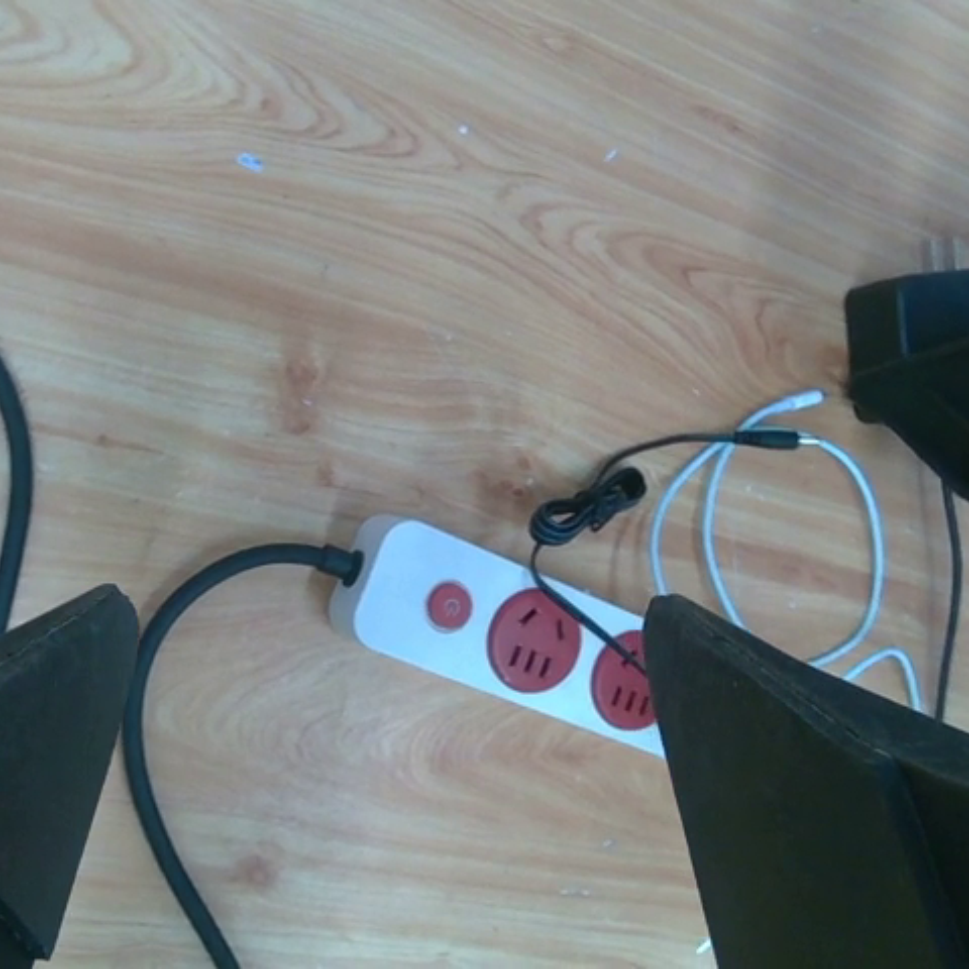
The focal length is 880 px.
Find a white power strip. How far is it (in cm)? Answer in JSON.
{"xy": [441, 606], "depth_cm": 29.3}
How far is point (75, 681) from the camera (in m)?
0.121
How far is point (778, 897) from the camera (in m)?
0.097
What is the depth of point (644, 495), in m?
0.355
